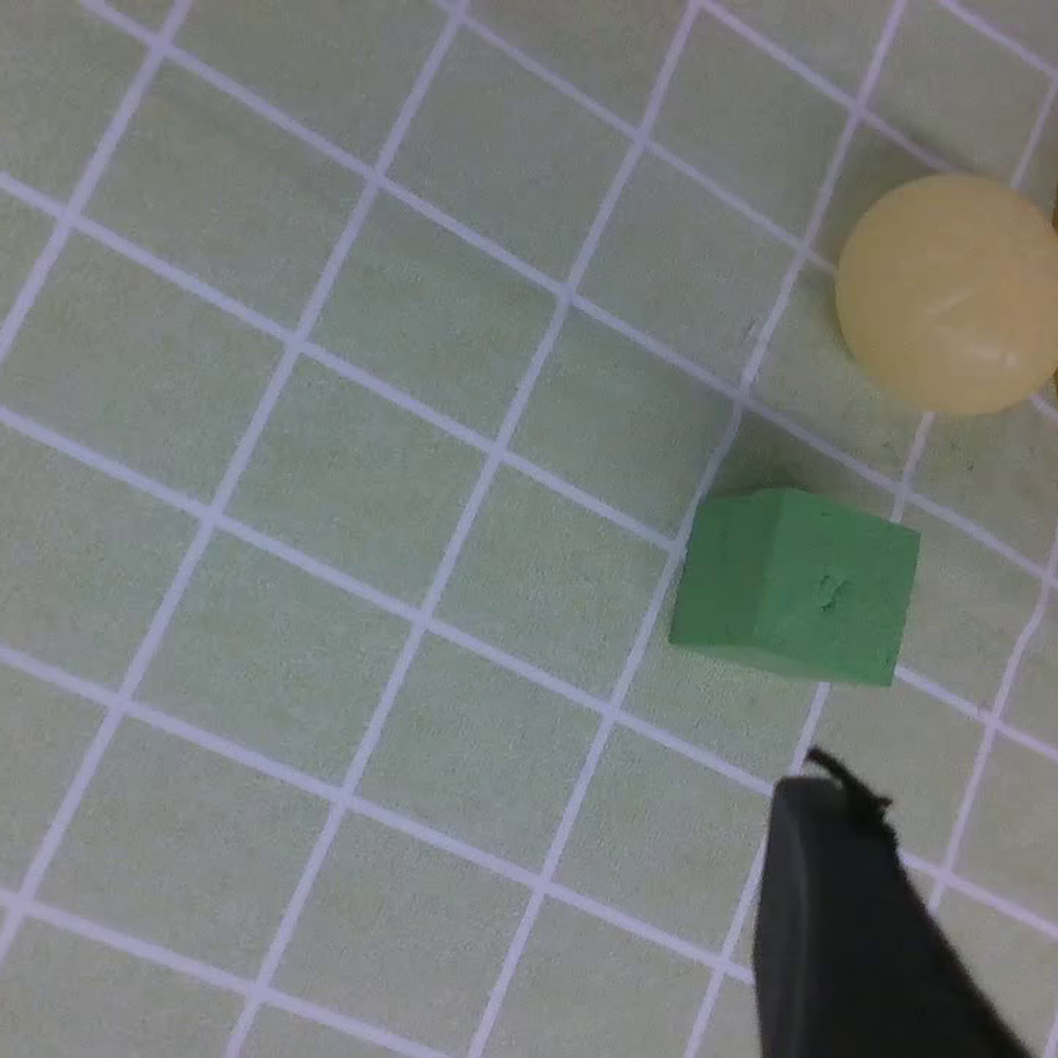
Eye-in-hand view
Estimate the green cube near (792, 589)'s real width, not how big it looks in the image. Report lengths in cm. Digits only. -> 4.8
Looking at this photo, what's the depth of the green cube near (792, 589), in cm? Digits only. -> 26.7
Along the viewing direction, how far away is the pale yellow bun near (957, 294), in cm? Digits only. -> 28.9
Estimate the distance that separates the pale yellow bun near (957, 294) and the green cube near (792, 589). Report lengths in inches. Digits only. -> 3.1
